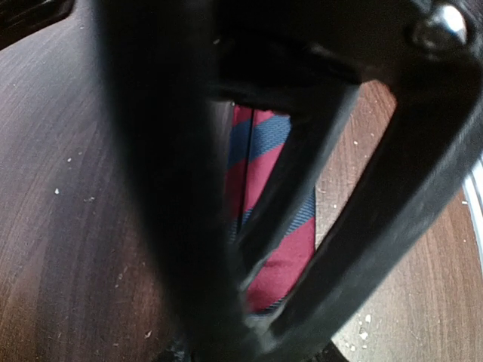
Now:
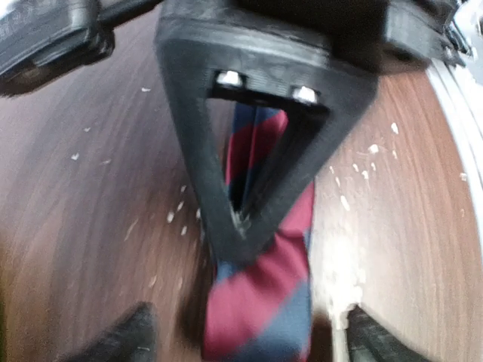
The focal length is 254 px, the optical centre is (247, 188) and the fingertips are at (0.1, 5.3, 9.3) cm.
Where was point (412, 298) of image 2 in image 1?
[417, 337]
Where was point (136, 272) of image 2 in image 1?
[129, 323]
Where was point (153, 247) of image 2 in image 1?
[146, 297]
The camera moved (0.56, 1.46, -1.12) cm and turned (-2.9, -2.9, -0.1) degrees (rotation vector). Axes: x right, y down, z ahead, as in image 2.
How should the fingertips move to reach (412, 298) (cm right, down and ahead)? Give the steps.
Same point in image 1: (417, 337)
Lens distortion: too large to triangulate
Depth by eye ≈ 10.8 cm
Right of the camera ≈ 8.8 cm
Down from the camera ≈ 5.9 cm
Offset = (right, down, depth) − fingertips = (8.8, 5.9, 10.8) − (0.1, 5.3, 9.3) = (8.7, 0.6, 1.5) cm
Between the fingers? no
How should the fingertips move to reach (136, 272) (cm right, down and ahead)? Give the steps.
Same point in image 1: (129, 323)
Lens distortion: too large to triangulate
Depth by eye ≈ 10.7 cm
Right of the camera ≈ -5.2 cm
Down from the camera ≈ 3.9 cm
Offset = (right, down, depth) − fingertips = (-5.2, 3.9, 10.7) − (0.1, 5.3, 9.3) = (-5.3, -1.4, 1.4) cm
Between the fingers? no
